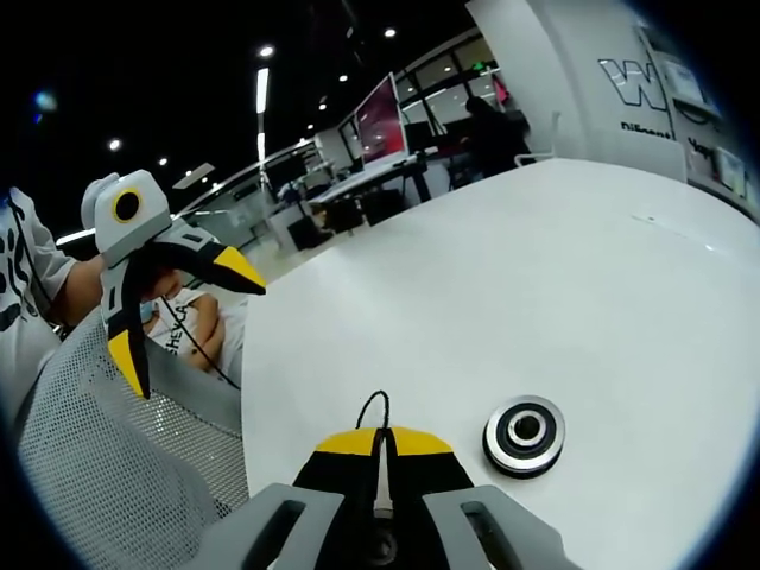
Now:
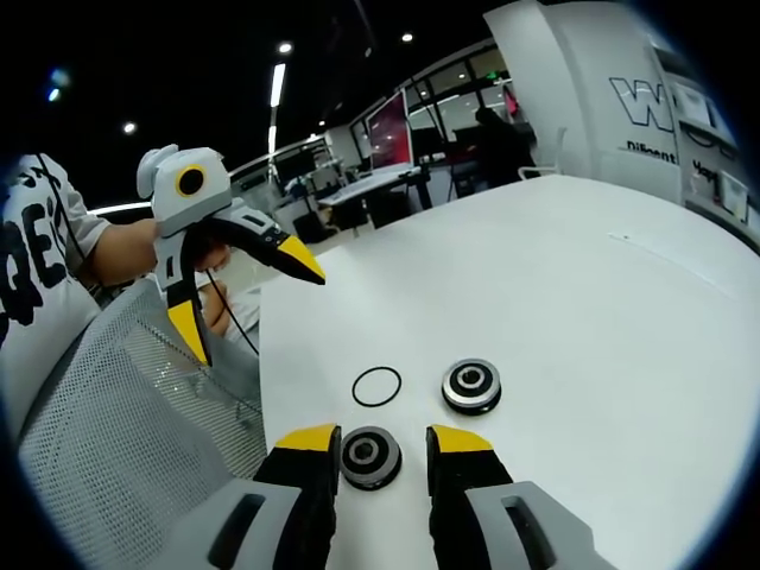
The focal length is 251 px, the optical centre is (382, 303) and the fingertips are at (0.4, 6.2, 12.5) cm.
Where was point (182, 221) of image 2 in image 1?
[124, 249]
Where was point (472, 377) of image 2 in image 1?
[528, 427]
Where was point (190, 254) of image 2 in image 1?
[135, 283]
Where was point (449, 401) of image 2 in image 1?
[494, 462]
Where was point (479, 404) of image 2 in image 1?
[536, 468]
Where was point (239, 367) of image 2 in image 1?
[213, 399]
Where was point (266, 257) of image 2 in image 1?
[207, 274]
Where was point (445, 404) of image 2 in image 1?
[486, 461]
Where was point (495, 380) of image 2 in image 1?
[560, 430]
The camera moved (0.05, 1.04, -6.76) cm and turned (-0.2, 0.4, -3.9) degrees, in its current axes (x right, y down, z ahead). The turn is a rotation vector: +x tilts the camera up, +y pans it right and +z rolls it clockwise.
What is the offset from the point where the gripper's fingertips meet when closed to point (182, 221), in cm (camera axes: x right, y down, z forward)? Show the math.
Match in image 1: (124, 249)
Lens distortion: too large to triangulate
Depth ≈ 15.6 cm
Right of the camera ≈ -17.2 cm
Down from the camera ≈ -7.0 cm
Offset = (right, down, depth) - fingertips = (-17.2, -7.0, 15.6) - (0.4, 6.2, 12.5) = (-17.6, -13.2, 3.1) cm
Between the fingers? no
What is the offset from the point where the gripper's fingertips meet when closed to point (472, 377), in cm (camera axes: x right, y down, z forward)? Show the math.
Match in image 1: (528, 427)
Lens distortion: too large to triangulate
Depth ≈ 16.4 cm
Right of the camera ≈ 6.3 cm
Down from the camera ≈ 5.2 cm
Offset = (right, down, depth) - fingertips = (6.3, 5.2, 16.4) - (0.4, 6.2, 12.5) = (5.9, -1.0, 3.9) cm
Between the fingers? no
